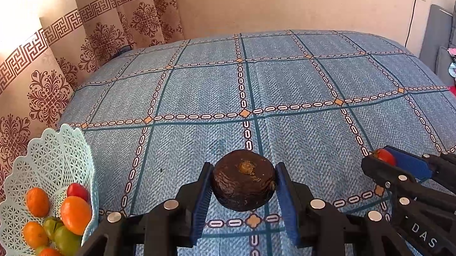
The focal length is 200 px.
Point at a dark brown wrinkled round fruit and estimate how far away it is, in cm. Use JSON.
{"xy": [244, 175], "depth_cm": 10.3}
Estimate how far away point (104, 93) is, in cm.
28.7
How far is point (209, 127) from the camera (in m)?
0.221
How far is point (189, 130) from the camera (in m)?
0.217
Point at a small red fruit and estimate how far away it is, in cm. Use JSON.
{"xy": [384, 155], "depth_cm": 13.2}
